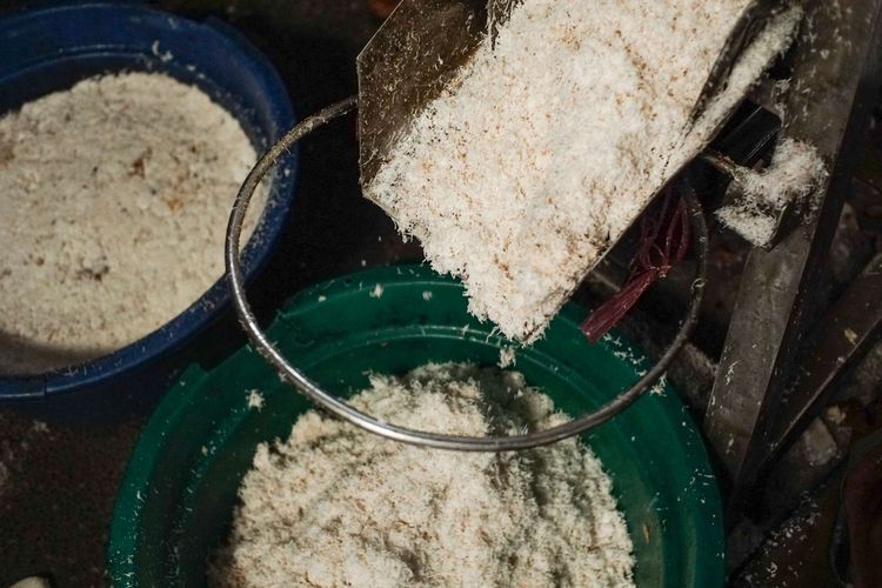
From the lens, the green plastic bucket at pixel column 405, row 341 is about 108.1 cm away.
The camera is separated from the surface at column 228, row 387 by 100.9 cm.
As the crow flies, the green plastic bucket at pixel column 405, row 341 to the surface at column 320, row 338 is 7.9 cm.
The camera sees the surface at column 91, row 249 at a depth of 115.2 cm.
